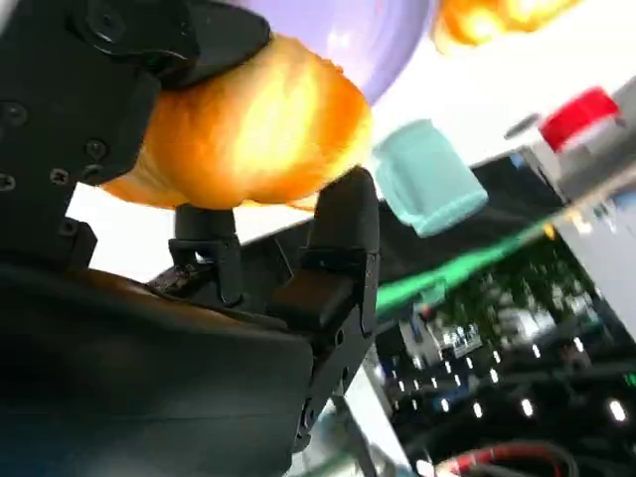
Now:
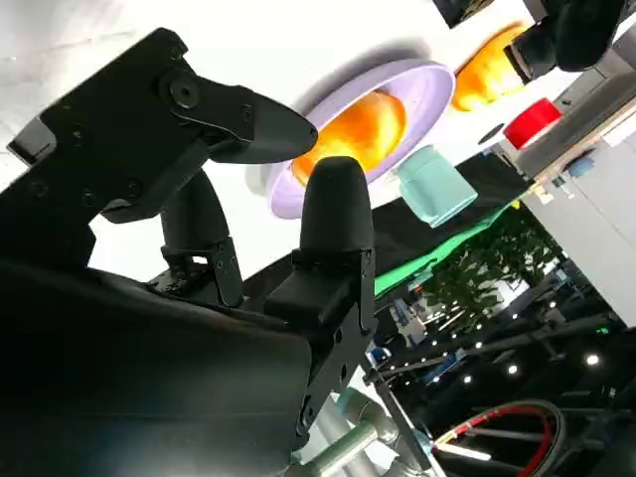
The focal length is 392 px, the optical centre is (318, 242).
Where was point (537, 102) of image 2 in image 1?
[587, 92]
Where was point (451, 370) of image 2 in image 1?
[462, 397]
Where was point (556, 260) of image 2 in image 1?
[588, 297]
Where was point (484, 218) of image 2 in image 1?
[505, 237]
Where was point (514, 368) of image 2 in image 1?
[528, 405]
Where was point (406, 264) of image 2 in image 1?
[409, 279]
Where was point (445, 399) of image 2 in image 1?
[450, 427]
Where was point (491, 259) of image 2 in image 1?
[516, 287]
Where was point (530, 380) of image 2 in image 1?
[544, 420]
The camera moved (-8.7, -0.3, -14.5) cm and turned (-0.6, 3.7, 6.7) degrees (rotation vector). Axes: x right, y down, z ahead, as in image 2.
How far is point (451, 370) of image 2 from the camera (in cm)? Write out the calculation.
In image 1: (462, 397)
Lens distortion: small
Without the rotation = (462, 397) rotated by (0.6, -3.7, -6.7) degrees = (450, 373)
Disparity in y = 373 - 370 = 3 px, too small to triangulate
Depth by eye: about 474.1 cm
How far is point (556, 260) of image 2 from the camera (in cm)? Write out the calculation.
In image 1: (588, 297)
Lens distortion: small
Without the rotation = (588, 297) rotated by (0.6, -3.7, -6.7) degrees = (556, 262)
Disparity in y = 262 - 260 = 2 px, too small to triangulate
Depth by eye: about 383.8 cm
